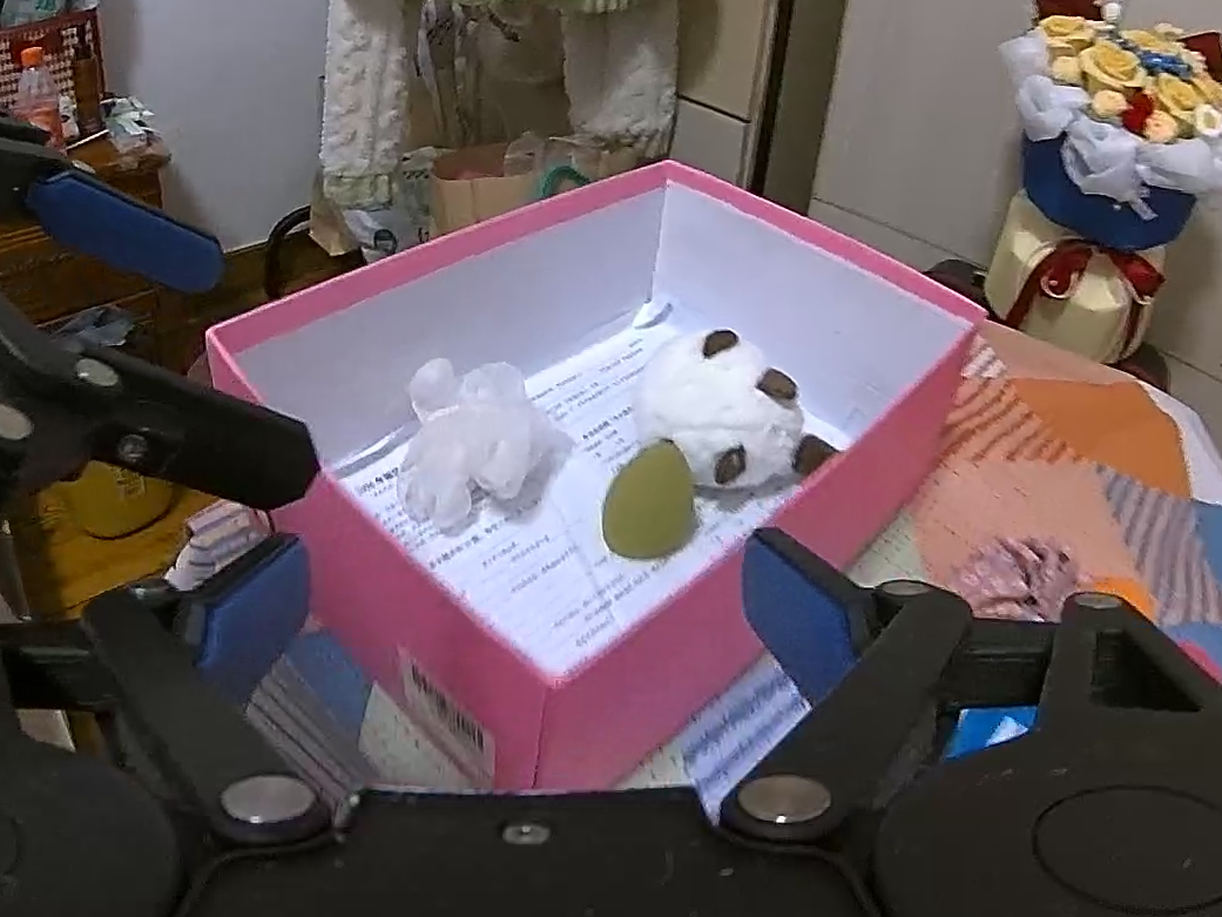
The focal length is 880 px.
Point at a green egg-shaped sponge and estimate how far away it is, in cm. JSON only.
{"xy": [652, 492], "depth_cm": 37.3}
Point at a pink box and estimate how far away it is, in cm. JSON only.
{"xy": [873, 343], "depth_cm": 41.8}
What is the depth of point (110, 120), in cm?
120.8
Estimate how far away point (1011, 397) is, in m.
0.51
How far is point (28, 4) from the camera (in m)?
1.14
